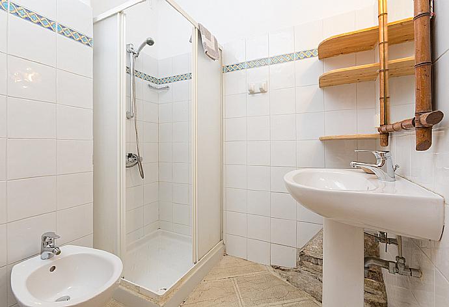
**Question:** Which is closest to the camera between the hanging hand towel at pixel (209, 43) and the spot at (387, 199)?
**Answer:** The spot at (387, 199).

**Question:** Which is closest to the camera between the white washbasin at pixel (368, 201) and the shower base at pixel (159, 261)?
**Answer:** The white washbasin.

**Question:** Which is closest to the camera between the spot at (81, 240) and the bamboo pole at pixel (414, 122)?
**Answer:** The bamboo pole at pixel (414, 122).

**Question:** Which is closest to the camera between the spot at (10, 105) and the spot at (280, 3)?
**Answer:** The spot at (10, 105).

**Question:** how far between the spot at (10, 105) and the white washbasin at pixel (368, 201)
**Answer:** 4.8 feet.

